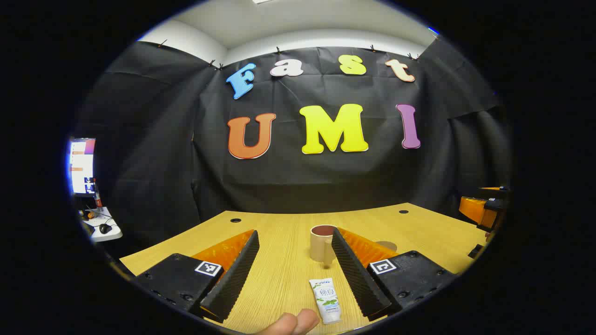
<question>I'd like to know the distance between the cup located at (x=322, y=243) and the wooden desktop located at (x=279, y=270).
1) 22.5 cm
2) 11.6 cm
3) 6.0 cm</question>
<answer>2</answer>
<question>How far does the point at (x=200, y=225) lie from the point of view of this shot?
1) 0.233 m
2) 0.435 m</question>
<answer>2</answer>
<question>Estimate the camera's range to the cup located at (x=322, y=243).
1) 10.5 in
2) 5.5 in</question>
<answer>1</answer>
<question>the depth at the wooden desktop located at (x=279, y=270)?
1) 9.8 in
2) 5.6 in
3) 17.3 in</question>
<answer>1</answer>
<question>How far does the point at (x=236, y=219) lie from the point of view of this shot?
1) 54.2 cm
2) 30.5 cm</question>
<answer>1</answer>
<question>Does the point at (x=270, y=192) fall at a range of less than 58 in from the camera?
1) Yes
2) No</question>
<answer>1</answer>
